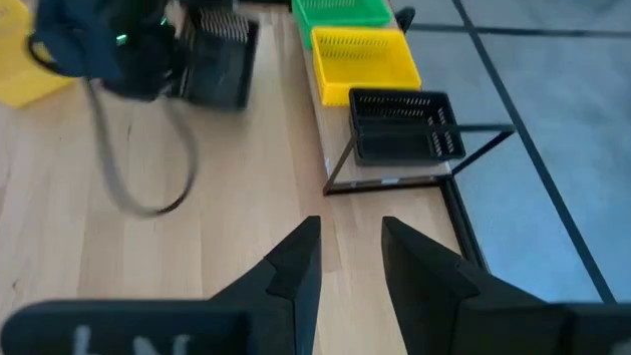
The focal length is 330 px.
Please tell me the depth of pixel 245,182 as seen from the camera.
488 millimeters
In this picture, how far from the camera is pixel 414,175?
501 millimeters
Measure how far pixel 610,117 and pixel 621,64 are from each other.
604 millimeters
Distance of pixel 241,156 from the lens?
505 millimeters
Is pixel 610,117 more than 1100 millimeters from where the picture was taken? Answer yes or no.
yes
